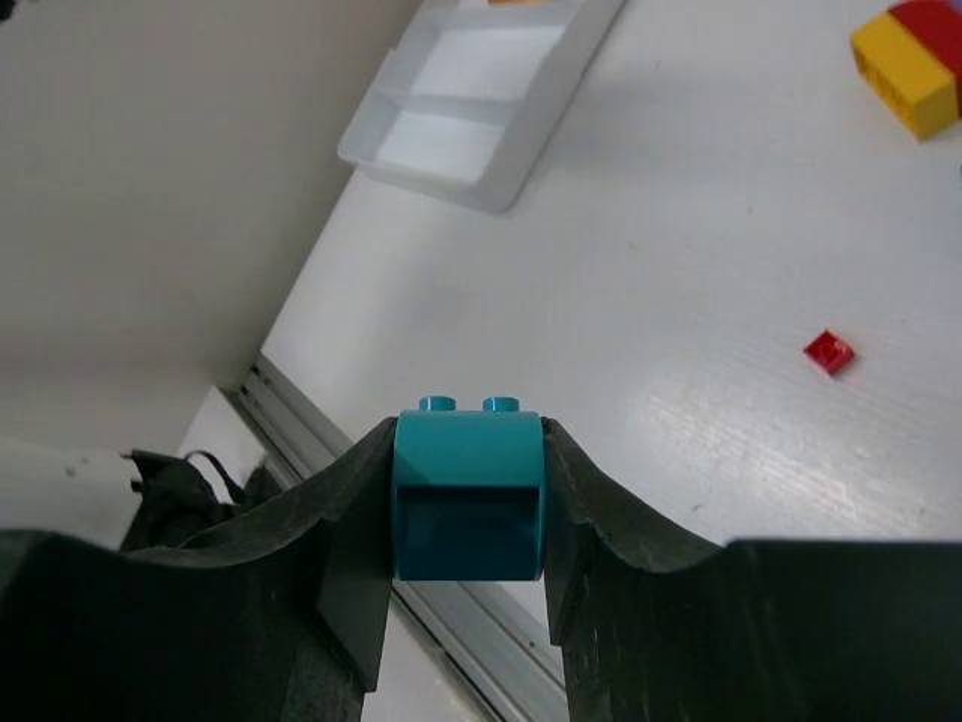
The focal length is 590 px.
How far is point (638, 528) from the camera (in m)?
0.080
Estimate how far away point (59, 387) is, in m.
0.644
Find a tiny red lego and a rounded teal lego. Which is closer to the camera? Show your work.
Tiny red lego: pixel (828, 352), depth: about 29.0 cm
Rounded teal lego: pixel (466, 489), depth: about 12.0 cm
Depths: 12.0 < 29.0
Closer to the camera: rounded teal lego
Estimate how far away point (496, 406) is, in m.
0.142
